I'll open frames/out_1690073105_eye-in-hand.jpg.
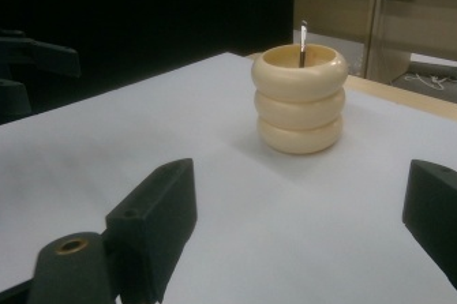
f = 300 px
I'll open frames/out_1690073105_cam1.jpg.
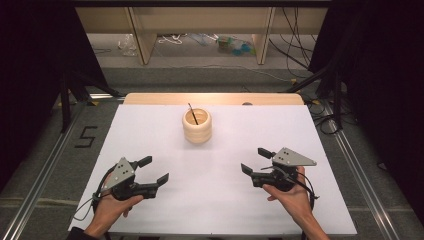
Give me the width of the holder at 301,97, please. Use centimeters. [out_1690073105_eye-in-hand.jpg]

I'd say 9.8 centimeters.

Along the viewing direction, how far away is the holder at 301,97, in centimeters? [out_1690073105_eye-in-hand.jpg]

29.2 centimeters from the camera.

